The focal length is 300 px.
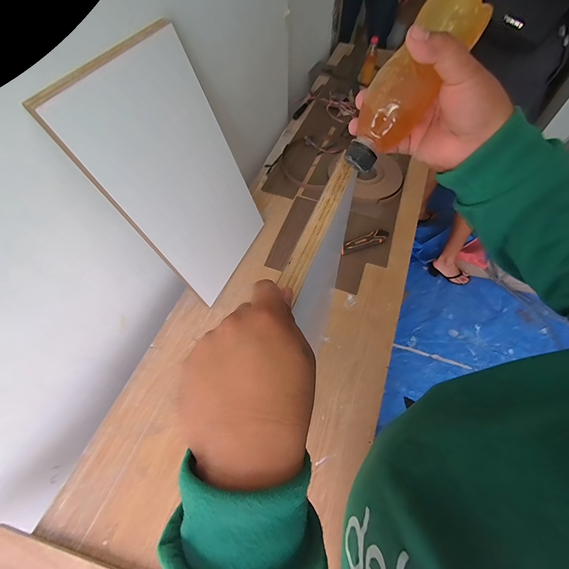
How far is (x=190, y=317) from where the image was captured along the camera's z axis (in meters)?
0.806

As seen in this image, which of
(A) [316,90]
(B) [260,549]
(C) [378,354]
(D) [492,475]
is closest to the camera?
(B) [260,549]

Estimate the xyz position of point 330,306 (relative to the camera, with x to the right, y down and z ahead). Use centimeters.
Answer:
(13.0, 6.3, 83.5)

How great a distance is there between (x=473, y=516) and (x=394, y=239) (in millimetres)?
828

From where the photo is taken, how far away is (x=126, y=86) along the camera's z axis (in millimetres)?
542

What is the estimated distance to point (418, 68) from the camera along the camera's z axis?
25.8cm

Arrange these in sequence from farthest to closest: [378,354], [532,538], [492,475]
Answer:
[378,354] > [492,475] > [532,538]

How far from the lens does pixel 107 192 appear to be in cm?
54.3

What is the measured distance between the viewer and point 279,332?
185mm

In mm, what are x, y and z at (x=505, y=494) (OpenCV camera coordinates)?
(147, 140, 198)

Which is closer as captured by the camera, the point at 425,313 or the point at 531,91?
the point at 531,91

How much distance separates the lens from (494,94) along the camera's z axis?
9.90 inches

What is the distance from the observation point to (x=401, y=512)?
0.828ft

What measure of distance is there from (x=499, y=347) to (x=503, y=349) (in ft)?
0.054

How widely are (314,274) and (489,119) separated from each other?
2.012 feet

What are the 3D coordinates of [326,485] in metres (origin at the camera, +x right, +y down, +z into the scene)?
(0.089, 0.432, 0.637)

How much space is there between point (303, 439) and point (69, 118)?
57.9 cm

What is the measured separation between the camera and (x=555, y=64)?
2.825 feet

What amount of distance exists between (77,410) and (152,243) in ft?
1.875

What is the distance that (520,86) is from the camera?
94.4 cm

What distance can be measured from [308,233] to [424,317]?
54.88 inches

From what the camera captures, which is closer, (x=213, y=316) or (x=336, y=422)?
(x=336, y=422)

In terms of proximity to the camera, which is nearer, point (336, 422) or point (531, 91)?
point (336, 422)
